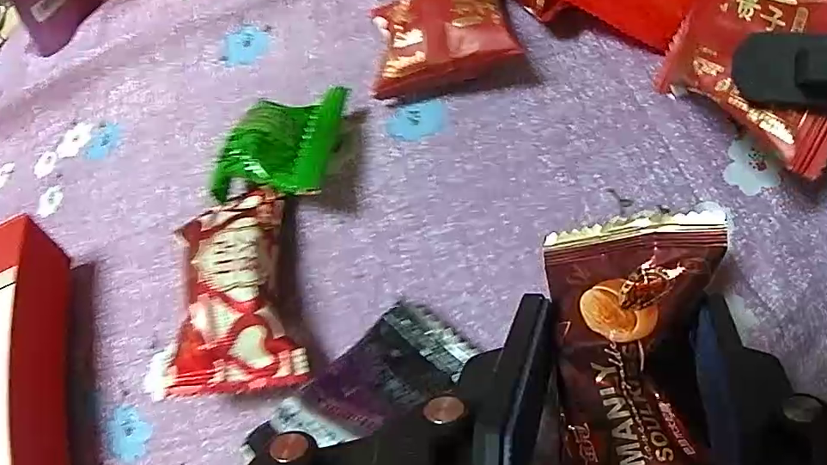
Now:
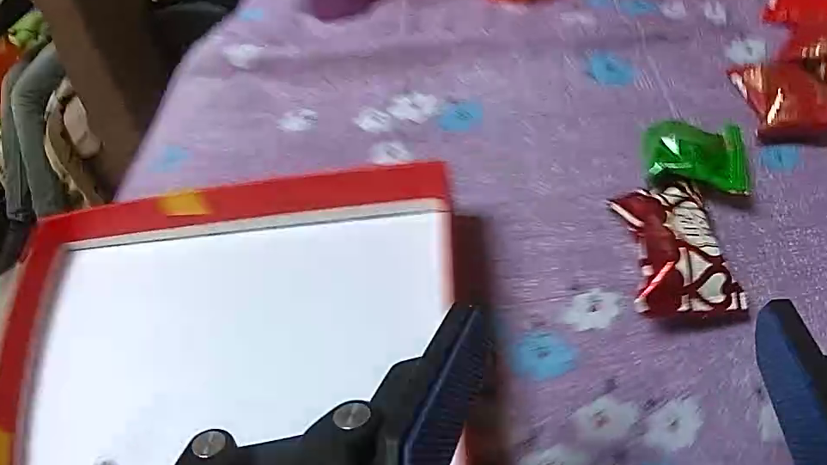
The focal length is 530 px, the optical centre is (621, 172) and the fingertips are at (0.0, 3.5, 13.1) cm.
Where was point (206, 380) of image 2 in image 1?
out of view
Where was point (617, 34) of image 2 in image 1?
out of view
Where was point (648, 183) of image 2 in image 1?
[213, 198]
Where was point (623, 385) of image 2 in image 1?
out of view
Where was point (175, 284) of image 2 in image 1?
out of view
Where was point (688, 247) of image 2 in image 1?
[210, 292]
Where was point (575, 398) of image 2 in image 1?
out of view
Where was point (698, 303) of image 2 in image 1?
[236, 370]
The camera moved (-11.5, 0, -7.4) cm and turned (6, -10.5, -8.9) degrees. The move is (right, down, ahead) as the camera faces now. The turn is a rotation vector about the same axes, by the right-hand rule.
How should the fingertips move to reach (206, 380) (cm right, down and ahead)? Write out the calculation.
In image 1: out of view, so can't triangulate
Estimated depth ~ 15.2 cm
Right of the camera ~ -16.7 cm
Down from the camera ~ 8.4 cm
Offset = (right, down, depth) - fingertips = (-16.7, 8.4, 15.2) - (0.0, 3.5, 13.1) = (-16.7, 4.9, 2.1) cm
Between the fingers? no
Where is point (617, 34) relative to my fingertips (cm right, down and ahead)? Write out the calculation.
In image 1: out of view, so can't triangulate
Estimated depth ~ 31.6 cm
Right of the camera ~ -0.3 cm
Down from the camera ~ -8.4 cm
Offset = (right, down, depth) - fingertips = (-0.3, -8.4, 31.6) - (0.0, 3.5, 13.1) = (-0.3, -11.9, 18.5) cm
Between the fingers? no
